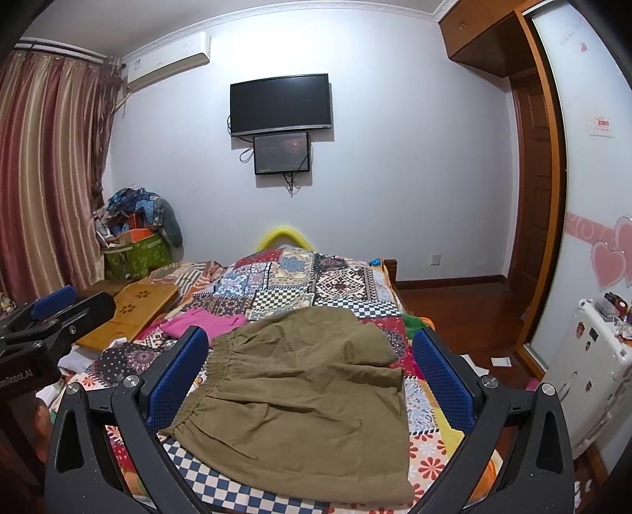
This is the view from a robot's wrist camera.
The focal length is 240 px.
| the point at (268, 253) distance from viewpoint | 108.8 centimetres |
| Euclidean the point at (158, 344)–the point at (348, 418) | 54.6 centimetres |
| the point at (327, 71) z distance from camera | 135.1 centimetres |
| farther item, the point at (254, 412) vs the point at (167, 240) | The point at (167, 240) |
| the point at (348, 418) depth | 31.1 centimetres |
| est. distance the point at (268, 253) to the point at (167, 240) | 113.7 centimetres |
| nearer of the point at (443, 432) and the point at (158, 344) | The point at (443, 432) |
